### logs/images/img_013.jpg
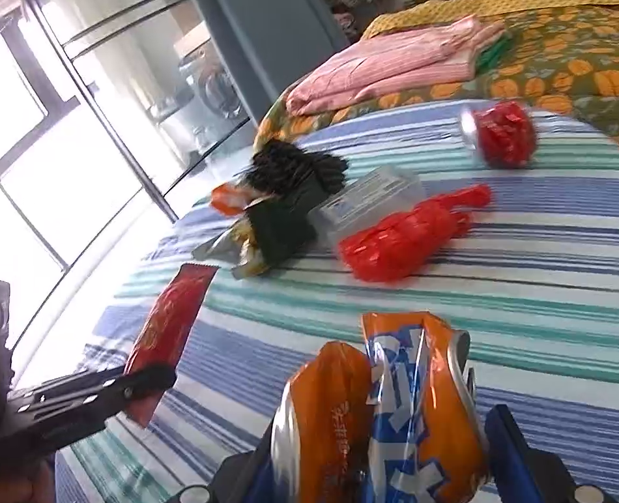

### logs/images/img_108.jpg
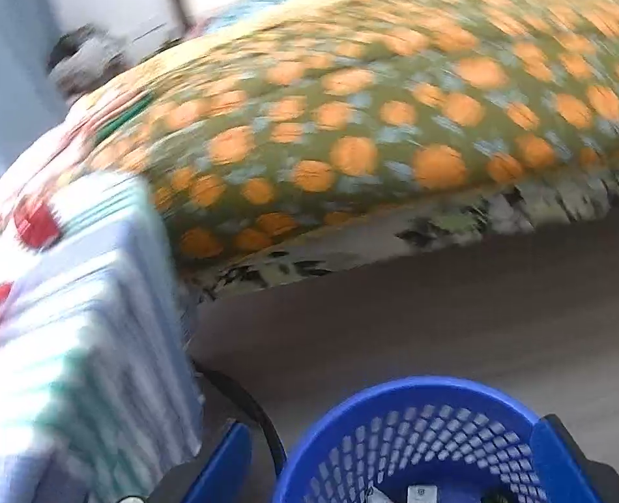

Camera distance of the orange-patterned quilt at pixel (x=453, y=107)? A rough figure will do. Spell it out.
Forty centimetres
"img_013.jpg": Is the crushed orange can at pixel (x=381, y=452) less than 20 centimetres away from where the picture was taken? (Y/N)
Y
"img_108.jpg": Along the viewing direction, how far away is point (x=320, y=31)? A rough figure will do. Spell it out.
Sixty-three centimetres
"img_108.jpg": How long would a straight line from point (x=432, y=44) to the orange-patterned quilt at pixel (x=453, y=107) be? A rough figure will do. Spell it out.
Eleven centimetres
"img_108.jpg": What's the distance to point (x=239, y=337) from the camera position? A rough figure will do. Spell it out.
Eighty-two centimetres
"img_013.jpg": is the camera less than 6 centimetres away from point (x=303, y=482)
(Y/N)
N
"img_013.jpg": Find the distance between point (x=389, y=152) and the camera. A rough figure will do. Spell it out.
Forty-six centimetres
